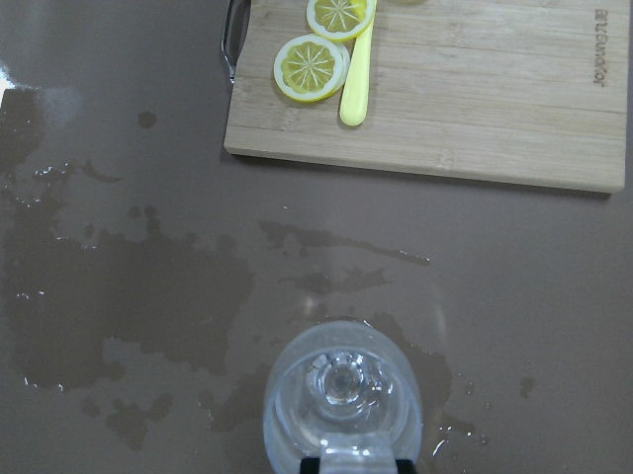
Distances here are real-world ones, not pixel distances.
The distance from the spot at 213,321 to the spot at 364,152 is 19 centimetres.
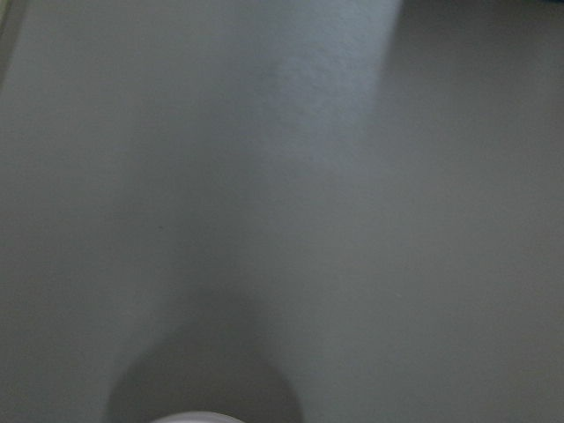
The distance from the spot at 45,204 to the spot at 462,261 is 44 centimetres.
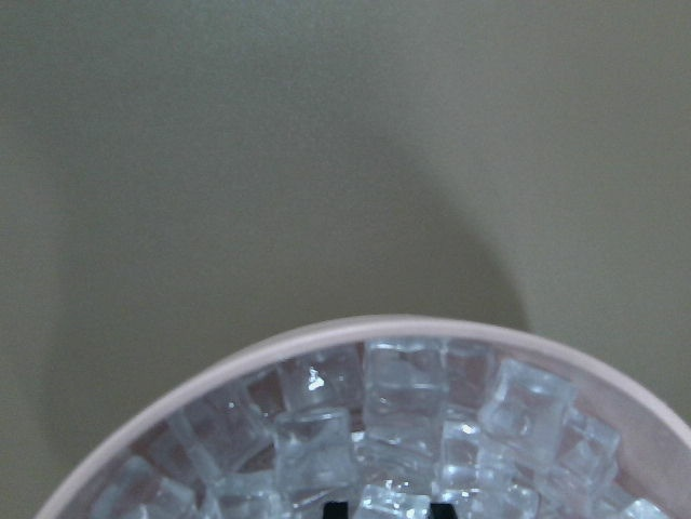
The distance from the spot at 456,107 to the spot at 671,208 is 11 centimetres.
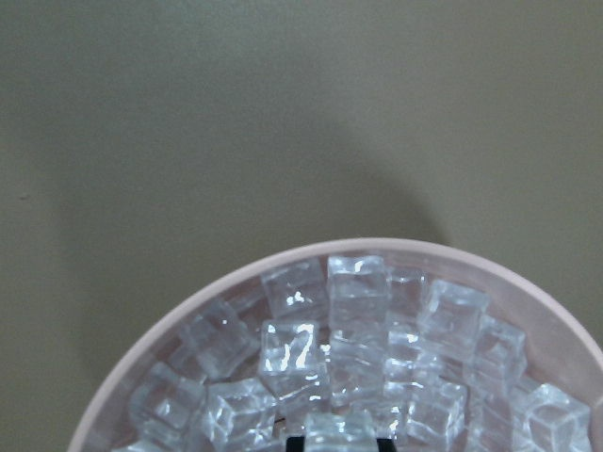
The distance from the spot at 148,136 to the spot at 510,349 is 19 centimetres.
